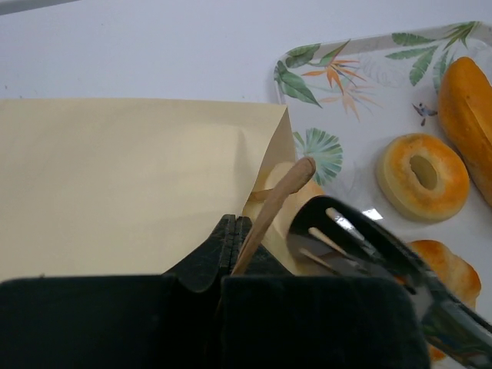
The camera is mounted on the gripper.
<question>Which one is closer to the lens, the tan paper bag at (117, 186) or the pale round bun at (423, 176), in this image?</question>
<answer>tan paper bag</answer>
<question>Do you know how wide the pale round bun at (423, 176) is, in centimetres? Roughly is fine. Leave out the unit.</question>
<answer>9</answer>
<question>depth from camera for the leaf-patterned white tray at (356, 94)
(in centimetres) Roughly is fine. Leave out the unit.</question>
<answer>37</answer>
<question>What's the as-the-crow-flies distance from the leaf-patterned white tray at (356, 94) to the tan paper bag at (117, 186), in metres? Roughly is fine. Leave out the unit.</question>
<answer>0.30</answer>
